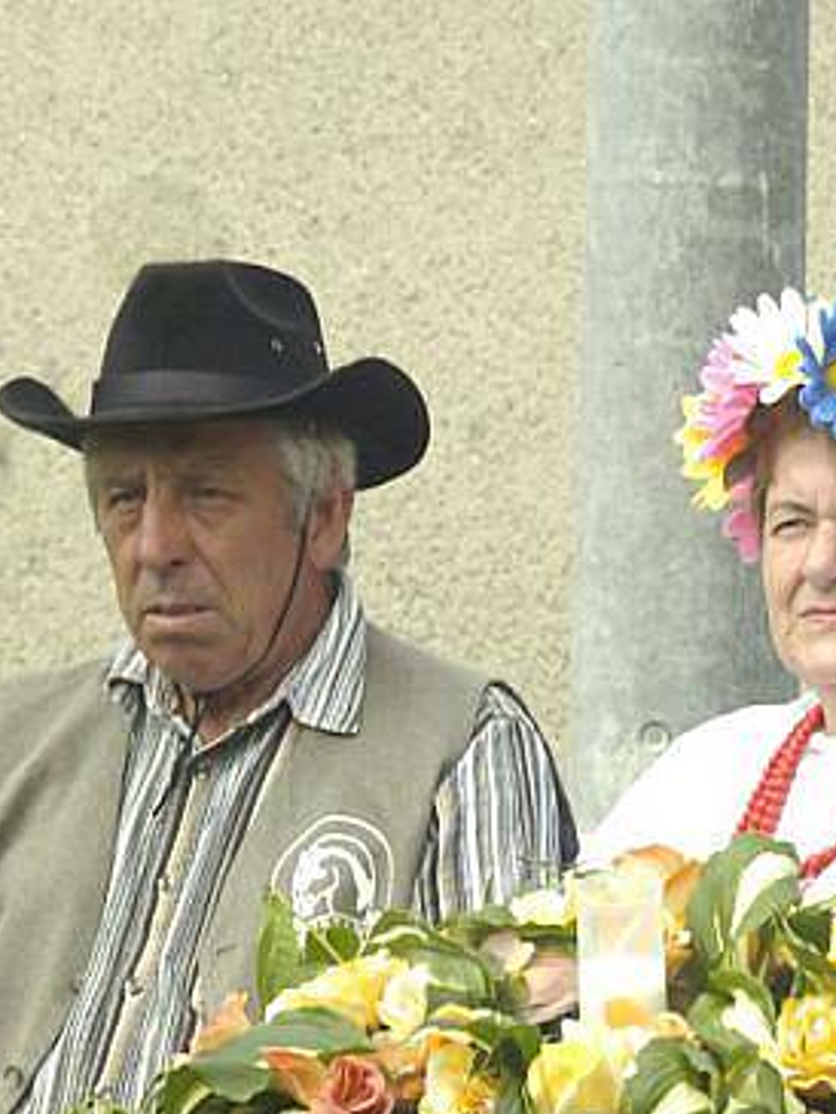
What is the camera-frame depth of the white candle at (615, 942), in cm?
598.4
